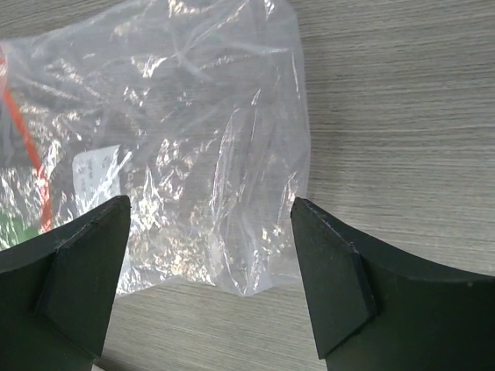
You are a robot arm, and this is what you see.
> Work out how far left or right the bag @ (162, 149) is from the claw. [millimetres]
My estimate is 41 millimetres left.
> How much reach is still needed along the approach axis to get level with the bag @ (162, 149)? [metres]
Approx. 0.108 metres.
